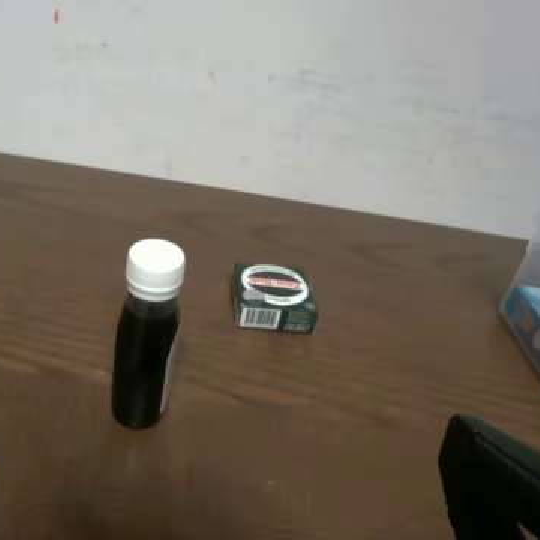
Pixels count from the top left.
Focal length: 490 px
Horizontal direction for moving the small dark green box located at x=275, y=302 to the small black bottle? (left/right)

Left

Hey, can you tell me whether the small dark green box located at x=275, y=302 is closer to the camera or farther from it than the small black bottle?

Farther

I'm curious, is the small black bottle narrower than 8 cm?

Yes

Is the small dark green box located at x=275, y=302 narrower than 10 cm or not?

Yes

